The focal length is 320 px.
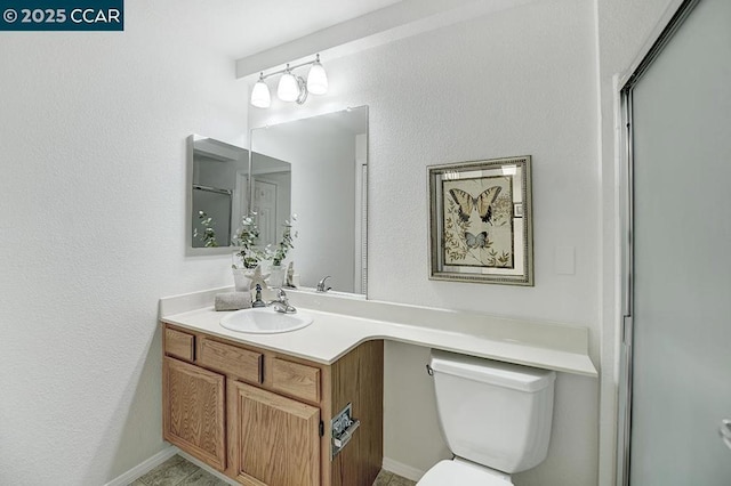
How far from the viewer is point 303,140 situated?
206cm

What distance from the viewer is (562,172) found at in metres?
1.38

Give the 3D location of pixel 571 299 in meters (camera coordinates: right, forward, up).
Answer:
(0.89, 1.36, -0.24)

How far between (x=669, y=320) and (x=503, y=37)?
1349 mm

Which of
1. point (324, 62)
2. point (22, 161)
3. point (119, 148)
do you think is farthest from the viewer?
point (324, 62)

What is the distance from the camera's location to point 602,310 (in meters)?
1.24

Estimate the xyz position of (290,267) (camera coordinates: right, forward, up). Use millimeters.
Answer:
(-496, 2098, -163)

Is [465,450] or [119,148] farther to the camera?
[119,148]

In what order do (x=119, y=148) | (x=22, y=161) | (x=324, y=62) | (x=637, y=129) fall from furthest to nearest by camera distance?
1. (x=324, y=62)
2. (x=119, y=148)
3. (x=22, y=161)
4. (x=637, y=129)

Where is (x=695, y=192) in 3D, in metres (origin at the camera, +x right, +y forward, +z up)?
(0.75, 0.72, 0.12)

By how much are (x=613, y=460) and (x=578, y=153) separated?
1218mm

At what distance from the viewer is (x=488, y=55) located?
1.52 meters

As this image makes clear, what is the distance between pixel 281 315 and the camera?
73.2 inches

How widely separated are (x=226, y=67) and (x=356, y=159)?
117 cm

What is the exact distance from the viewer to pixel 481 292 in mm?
1528

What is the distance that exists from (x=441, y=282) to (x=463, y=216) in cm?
35

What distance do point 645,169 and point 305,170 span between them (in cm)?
167

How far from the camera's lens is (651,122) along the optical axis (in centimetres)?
95

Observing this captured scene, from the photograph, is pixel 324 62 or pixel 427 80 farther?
pixel 324 62

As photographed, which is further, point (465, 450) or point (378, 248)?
point (378, 248)

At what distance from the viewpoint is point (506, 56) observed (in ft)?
4.85

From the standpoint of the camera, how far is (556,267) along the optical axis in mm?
1386

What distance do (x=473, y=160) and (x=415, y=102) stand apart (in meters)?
0.46
